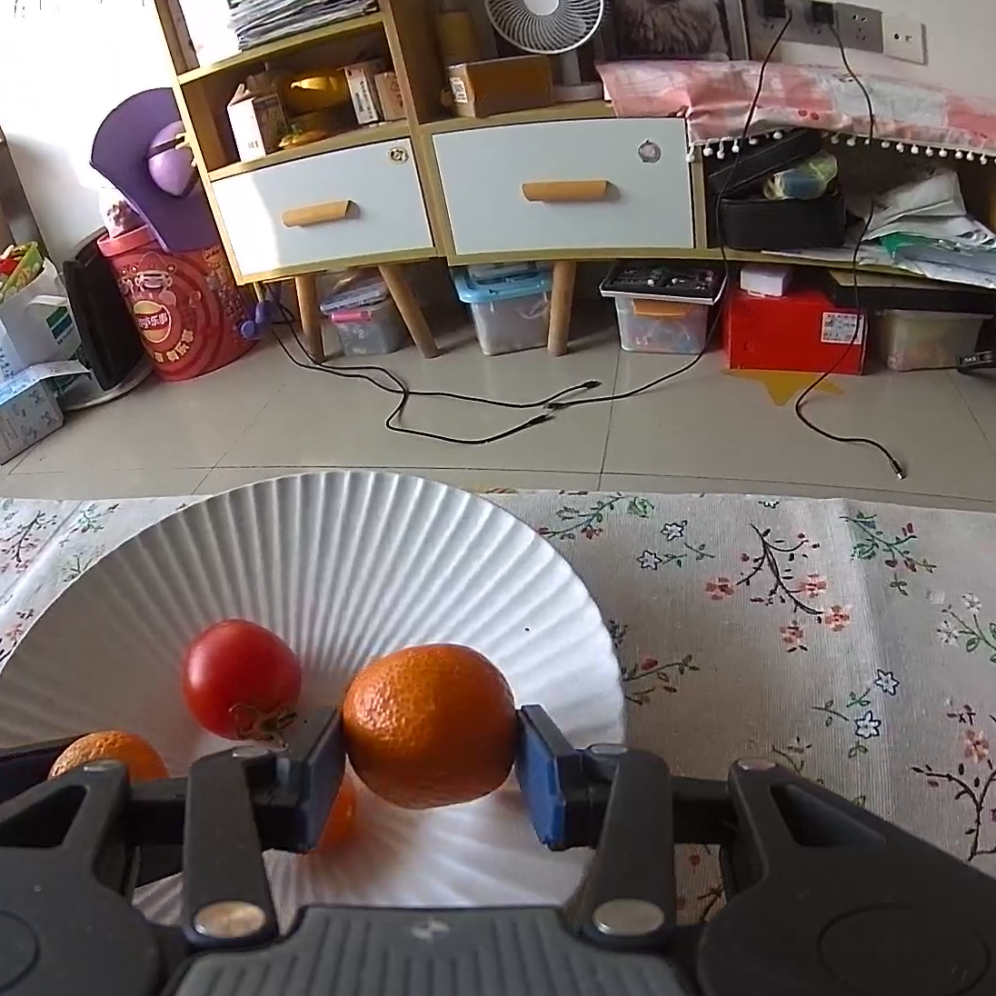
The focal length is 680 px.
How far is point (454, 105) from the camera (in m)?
0.84
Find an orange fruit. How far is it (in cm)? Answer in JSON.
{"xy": [430, 721], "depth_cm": 12.5}
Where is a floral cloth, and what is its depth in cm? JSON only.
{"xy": [960, 672], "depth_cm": 17.3}
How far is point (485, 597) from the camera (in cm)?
21.2
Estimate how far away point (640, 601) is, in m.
0.23
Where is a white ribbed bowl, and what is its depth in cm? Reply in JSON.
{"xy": [359, 565], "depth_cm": 24.0}
